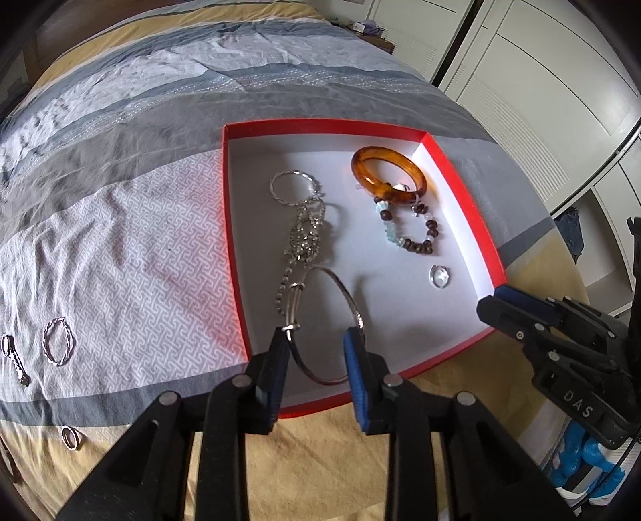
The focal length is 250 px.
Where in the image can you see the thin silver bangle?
[320, 332]

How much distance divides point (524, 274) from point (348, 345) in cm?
25.8

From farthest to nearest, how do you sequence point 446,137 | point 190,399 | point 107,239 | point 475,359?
point 446,137 > point 475,359 > point 107,239 > point 190,399

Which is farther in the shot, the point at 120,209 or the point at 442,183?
the point at 442,183

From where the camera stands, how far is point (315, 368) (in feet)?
0.482

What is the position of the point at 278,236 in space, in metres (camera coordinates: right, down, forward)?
(-0.028, -0.024, 0.176)

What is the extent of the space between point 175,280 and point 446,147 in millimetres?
355

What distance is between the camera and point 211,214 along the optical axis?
0.566ft

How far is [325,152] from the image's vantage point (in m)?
0.216

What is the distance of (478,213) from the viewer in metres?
0.181

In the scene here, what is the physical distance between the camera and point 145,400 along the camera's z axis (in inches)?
4.48

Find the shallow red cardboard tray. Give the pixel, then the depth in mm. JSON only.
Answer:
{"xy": [399, 304], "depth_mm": 176}

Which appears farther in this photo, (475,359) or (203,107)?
(203,107)

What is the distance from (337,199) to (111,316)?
0.664ft

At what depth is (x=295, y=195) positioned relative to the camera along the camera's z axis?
192mm

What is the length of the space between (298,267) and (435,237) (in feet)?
0.433

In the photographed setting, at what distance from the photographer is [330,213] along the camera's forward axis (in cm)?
19.4

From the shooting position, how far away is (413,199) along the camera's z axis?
0.634 feet

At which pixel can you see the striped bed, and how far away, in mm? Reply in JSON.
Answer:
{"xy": [140, 120], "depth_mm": 211}

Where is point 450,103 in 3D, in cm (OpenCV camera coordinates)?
(29.6, -37.0, 39.4)
